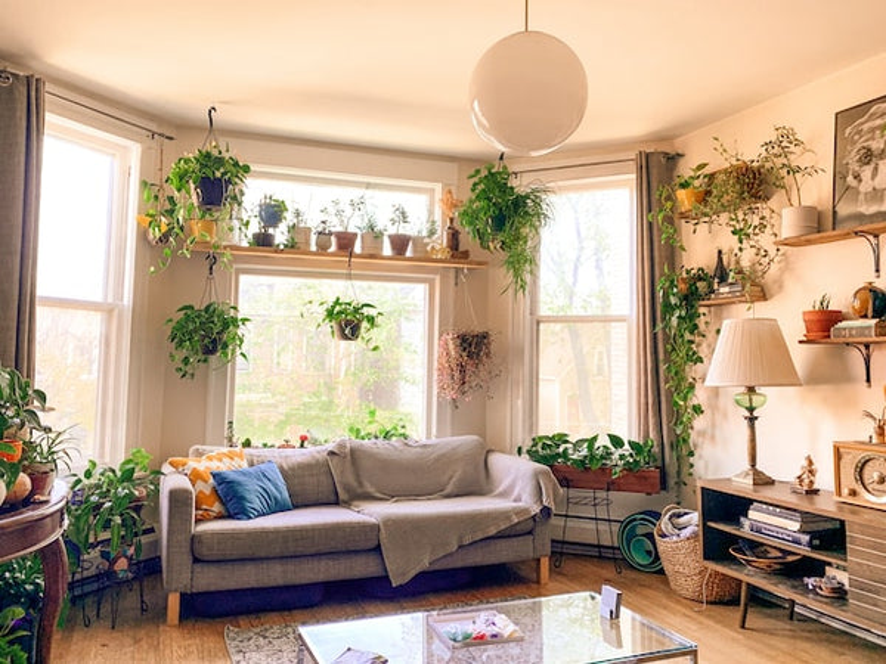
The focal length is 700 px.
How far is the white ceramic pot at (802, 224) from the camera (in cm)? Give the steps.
Edges: (780, 222), (819, 222)
True span ≈ 18.6 cm
Span in pixels = 819 − 780 = 39 px
Distance = focal length × true span / span in pixels = 700 × 18.6 / 39 = 333.8 cm
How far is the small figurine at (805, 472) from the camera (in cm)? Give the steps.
Edges: (806, 454), (809, 494)
True span ≈ 18.1 cm
Span in pixels = √((809 − 806)² + (494 − 454)²) = 40 px
Distance = focal length × true span / span in pixels = 700 × 18.1 / 40 = 316.8 cm
